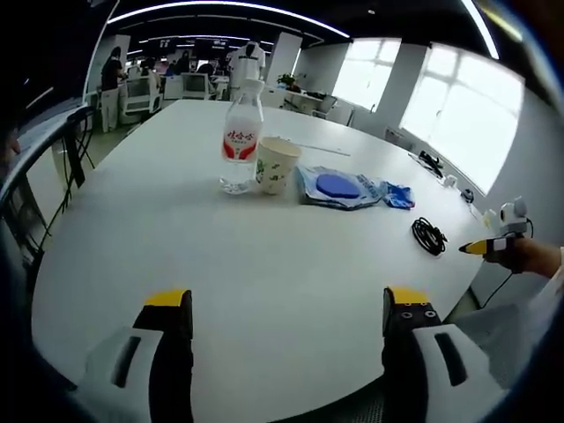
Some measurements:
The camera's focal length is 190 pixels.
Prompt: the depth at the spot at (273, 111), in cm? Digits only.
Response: 88.9

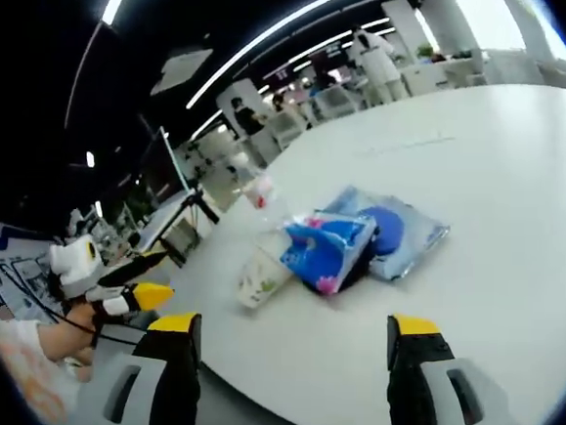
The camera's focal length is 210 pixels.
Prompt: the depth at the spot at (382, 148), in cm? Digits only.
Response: 49.9

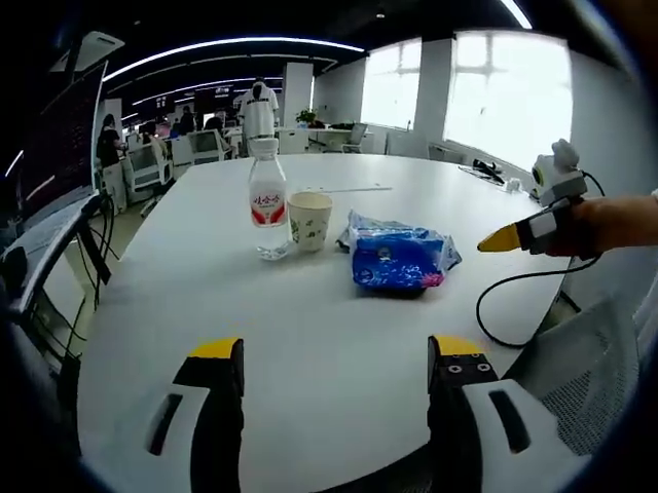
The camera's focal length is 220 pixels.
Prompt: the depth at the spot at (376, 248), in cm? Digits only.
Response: 29.1

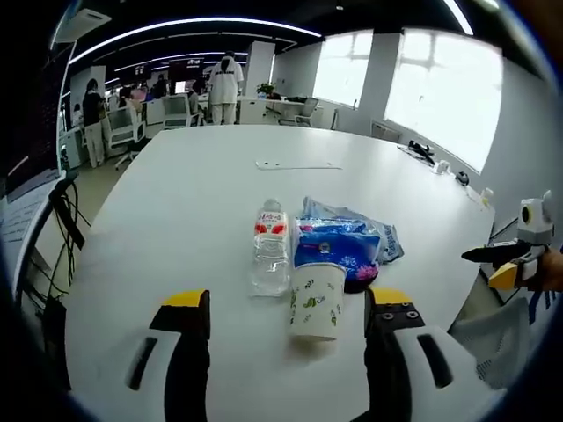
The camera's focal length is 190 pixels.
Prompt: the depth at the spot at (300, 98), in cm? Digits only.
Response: 320.3

